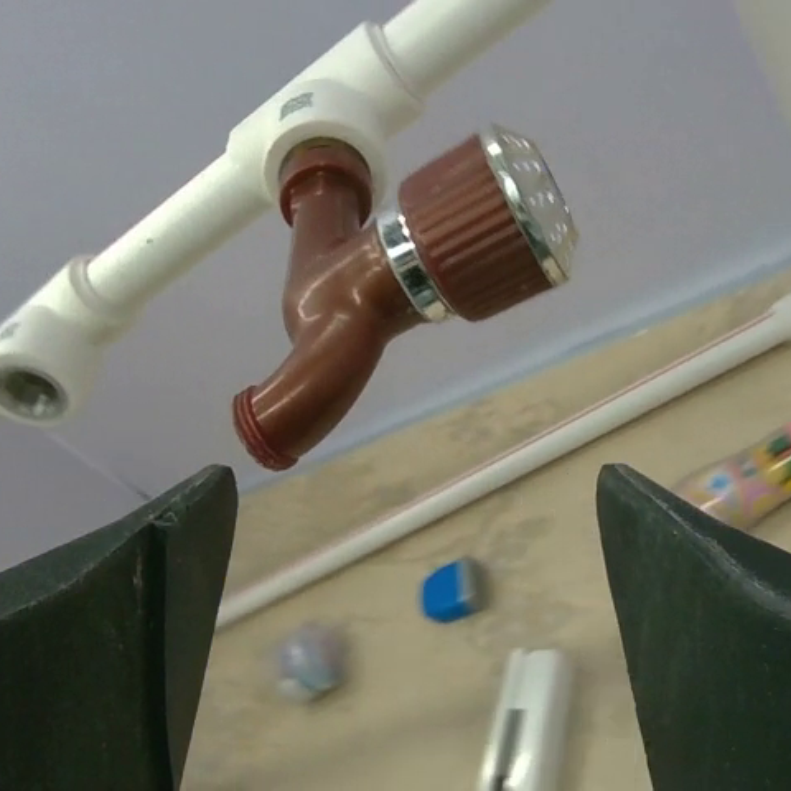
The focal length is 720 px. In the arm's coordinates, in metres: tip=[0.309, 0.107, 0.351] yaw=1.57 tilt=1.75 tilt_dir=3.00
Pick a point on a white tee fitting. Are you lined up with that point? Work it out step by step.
White tee fitting: at (323, 116)
Where the gripper would land if it went straight down: below the picture
Error right in the picture ≈ 0.006 m
Error up in the picture ≈ 0.103 m
Picture right, in the arm's axes = (cos(yaw), sin(yaw)) = (cos(1.57), sin(1.57)) = (0.001, 1.000)
Picture up, in the arm's axes = (-sin(yaw), cos(yaw)) = (-1.000, 0.001)
Move = error right · picture right + error up · picture up = 0.006 · (0.001, 1.000) + 0.103 · (-1.000, 0.001) = (-0.103, 0.006) m
Target = tip + move = (0.309, 0.107) + (-0.103, 0.006) = (0.206, 0.113) m
Length of the move = √((-0.103)² + 0.006²) = 0.103 m
Lined up (within 0.02 m)? 0.103 ≥ 0.02, so no
